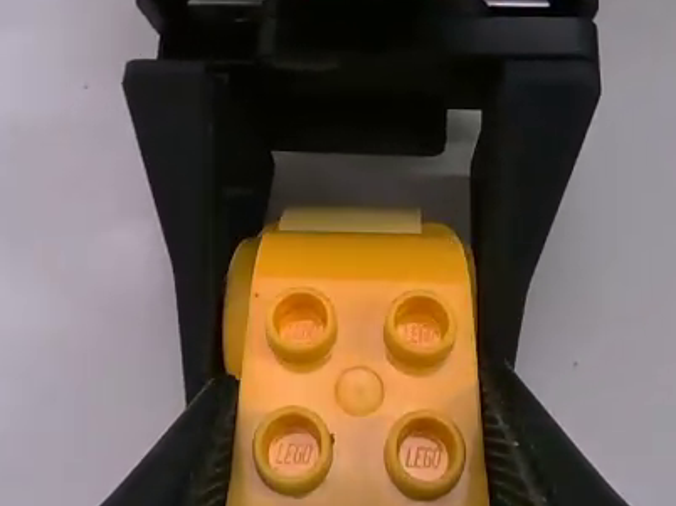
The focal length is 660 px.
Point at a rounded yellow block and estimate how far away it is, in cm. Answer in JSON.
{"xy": [362, 390], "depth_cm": 8.8}
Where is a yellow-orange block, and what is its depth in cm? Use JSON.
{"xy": [359, 500], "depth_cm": 8.1}
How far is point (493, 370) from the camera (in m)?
0.089
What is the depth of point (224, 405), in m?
0.083
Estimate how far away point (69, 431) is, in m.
0.160
